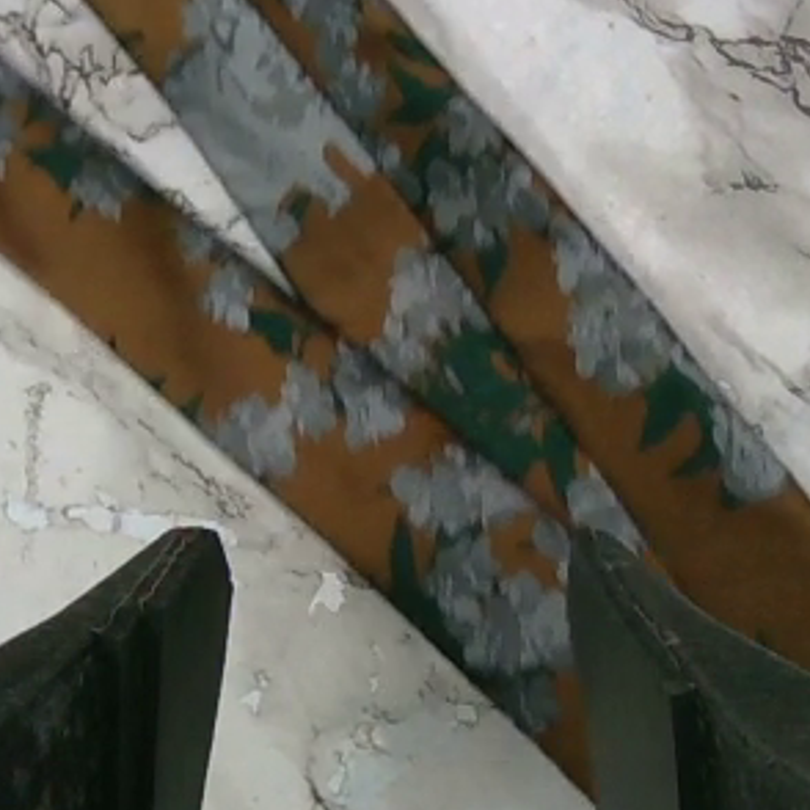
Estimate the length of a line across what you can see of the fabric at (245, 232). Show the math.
Real size ≈ 8.8 cm
Opposite edges: (118, 352), (432, 59)
Apparent size = sqrt((432 - 118)^2 + (352 - 59)^2) = 429 px
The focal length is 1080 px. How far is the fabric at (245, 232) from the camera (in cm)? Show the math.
Depth = focal length * real size / apparent size = 1080 * 8.8 / 429 = 22.2 cm
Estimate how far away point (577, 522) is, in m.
0.201
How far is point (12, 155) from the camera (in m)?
0.234
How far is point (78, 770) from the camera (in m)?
0.088
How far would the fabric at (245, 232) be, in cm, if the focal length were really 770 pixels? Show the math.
Depth = focal length * real size / apparent size = 770 * 8.8 / 429 = 15.8 cm
